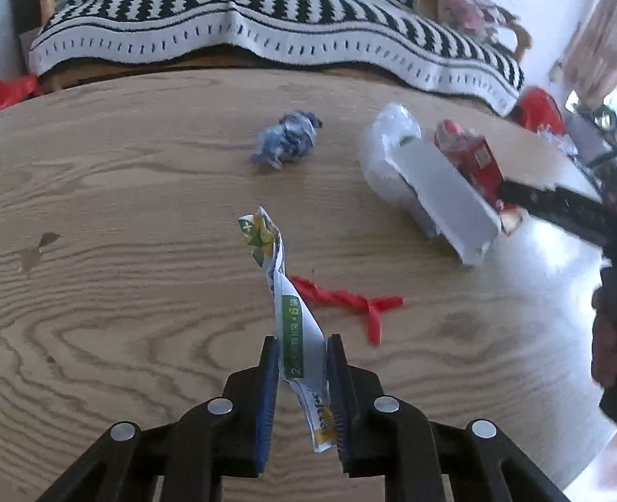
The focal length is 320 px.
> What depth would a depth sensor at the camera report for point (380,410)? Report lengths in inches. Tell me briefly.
Point (380,410) sits 2.9 inches from the camera.
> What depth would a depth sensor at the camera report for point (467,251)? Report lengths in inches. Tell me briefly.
Point (467,251) sits 8.5 inches from the camera.
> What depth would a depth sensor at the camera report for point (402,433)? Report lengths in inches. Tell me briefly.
Point (402,433) sits 2.5 inches from the camera.
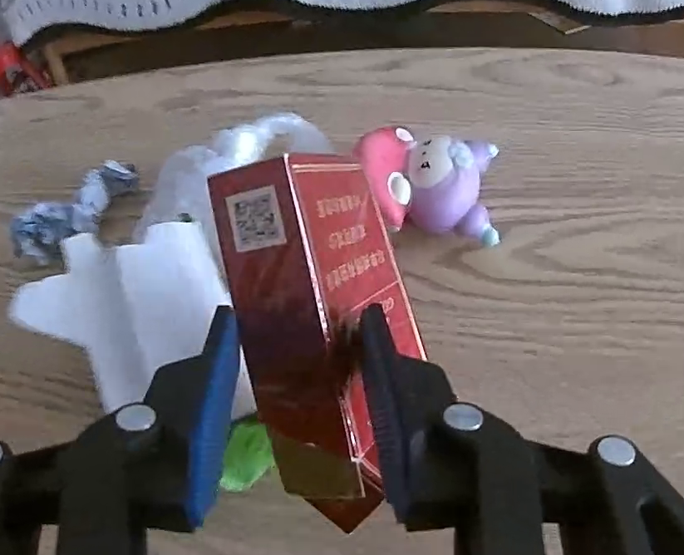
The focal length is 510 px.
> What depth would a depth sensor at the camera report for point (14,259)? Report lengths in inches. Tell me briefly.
Point (14,259) sits 11.1 inches from the camera.
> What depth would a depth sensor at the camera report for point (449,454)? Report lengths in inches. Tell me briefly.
Point (449,454) sits 3.1 inches from the camera.
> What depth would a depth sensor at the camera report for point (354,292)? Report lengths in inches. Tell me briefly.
Point (354,292) sits 5.2 inches from the camera.
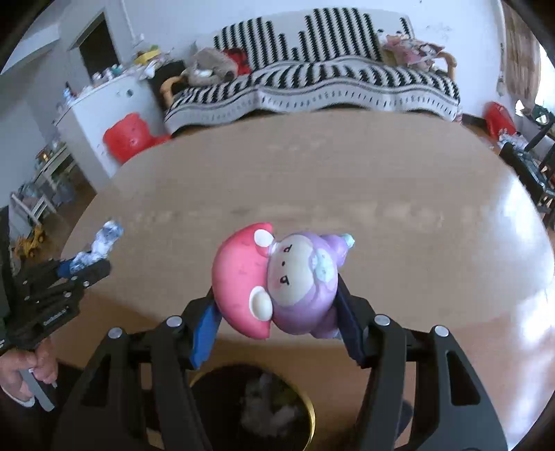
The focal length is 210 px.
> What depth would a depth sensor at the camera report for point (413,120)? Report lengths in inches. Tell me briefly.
Point (413,120) sits 16.2 inches from the camera.
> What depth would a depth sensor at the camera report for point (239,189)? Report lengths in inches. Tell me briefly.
Point (239,189) sits 13.2 inches from the camera.
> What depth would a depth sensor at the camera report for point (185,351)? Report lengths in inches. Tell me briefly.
Point (185,351) sits 2.5 inches from the camera.
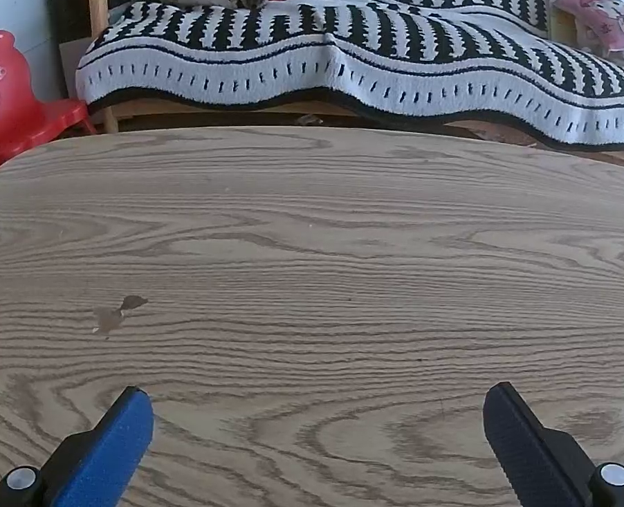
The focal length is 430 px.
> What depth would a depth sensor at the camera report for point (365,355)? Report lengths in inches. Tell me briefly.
Point (365,355) sits 9.8 inches from the camera.
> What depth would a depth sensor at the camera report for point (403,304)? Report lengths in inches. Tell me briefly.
Point (403,304) sits 11.1 inches from the camera.
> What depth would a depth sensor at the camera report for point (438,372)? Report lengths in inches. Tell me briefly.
Point (438,372) sits 9.5 inches from the camera.
